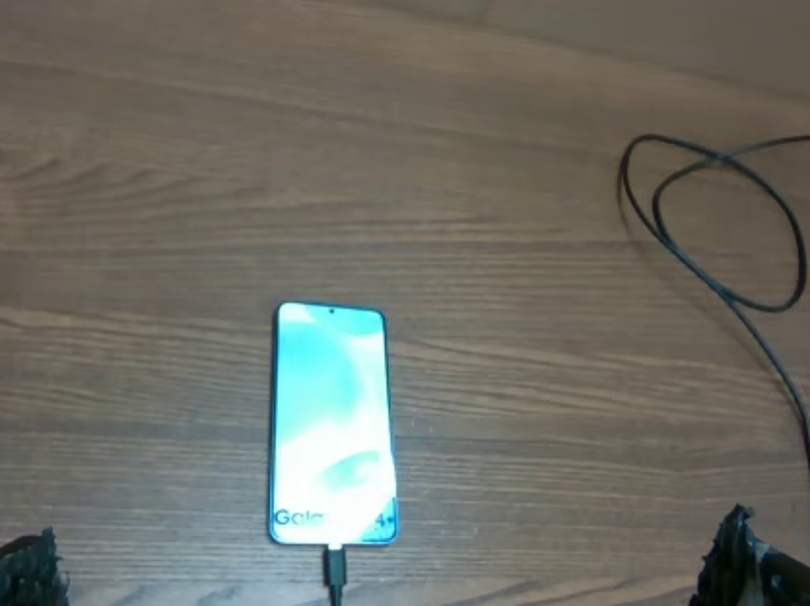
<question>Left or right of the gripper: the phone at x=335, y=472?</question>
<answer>left</answer>
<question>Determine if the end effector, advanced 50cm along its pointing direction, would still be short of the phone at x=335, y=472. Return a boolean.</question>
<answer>false</answer>
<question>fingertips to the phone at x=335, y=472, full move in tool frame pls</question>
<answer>left by 1.7cm / down by 15.9cm / forward by 23.6cm</answer>
